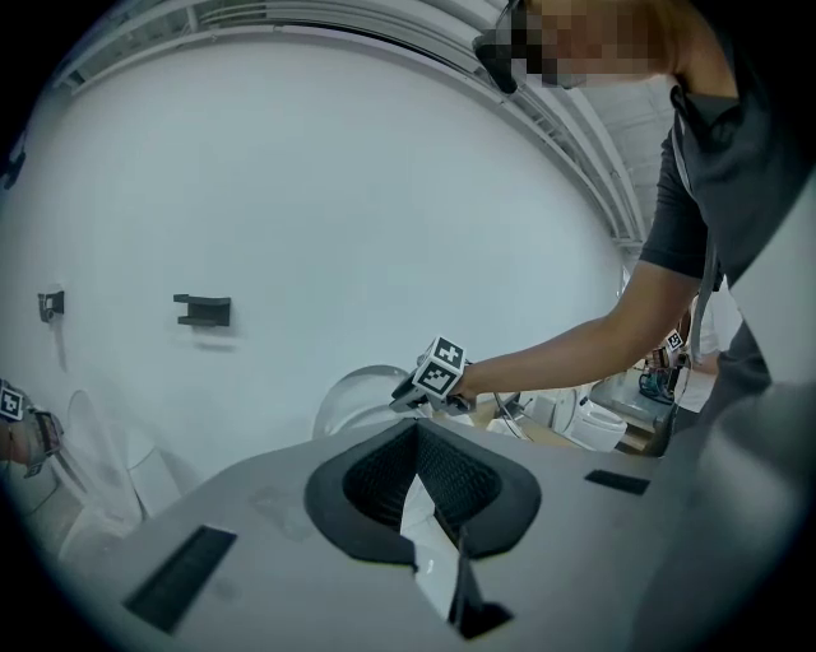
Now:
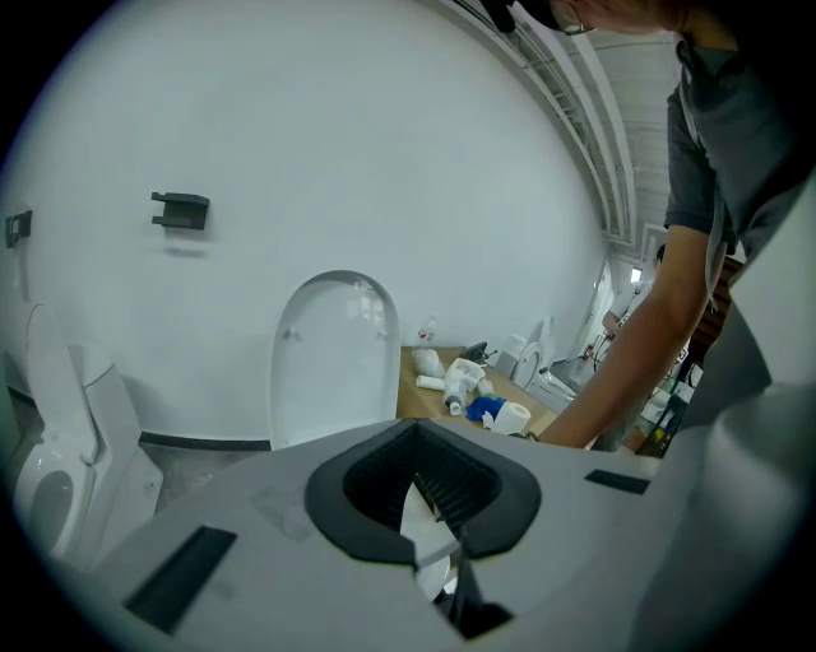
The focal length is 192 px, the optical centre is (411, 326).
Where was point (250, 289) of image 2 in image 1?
[282, 375]
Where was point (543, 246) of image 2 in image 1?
[561, 276]
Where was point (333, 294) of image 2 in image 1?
[368, 385]
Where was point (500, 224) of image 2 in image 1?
[514, 269]
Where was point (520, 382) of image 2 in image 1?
[560, 427]
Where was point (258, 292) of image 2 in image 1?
[290, 377]
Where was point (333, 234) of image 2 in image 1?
[355, 316]
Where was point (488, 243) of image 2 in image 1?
[506, 291]
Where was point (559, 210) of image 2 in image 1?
[568, 236]
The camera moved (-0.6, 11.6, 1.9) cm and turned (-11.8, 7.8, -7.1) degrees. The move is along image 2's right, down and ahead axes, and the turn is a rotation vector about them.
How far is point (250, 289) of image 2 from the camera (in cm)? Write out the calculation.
Same point in image 1: (282, 375)
Lens distortion: too large to triangulate
Estimated depth ≈ 52.3 cm
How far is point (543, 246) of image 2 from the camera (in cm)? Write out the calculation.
Same point in image 1: (561, 276)
Lens distortion: too large to triangulate
Estimated depth ≈ 121.5 cm
